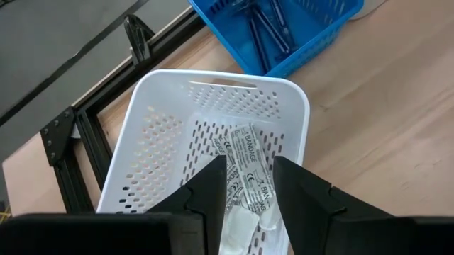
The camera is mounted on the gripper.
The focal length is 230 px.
From the fingertips, how far forward (along the gripper axis) is the white tray at pixel (135, 134)?
[A] 0.03 metres
[B] 0.09 metres
[C] 0.16 metres
[D] 0.05 metres
B
Lateral offset direction of the white tray at pixel (135, 134) relative to the TCP: left or right?
[A] right
[B] left
B
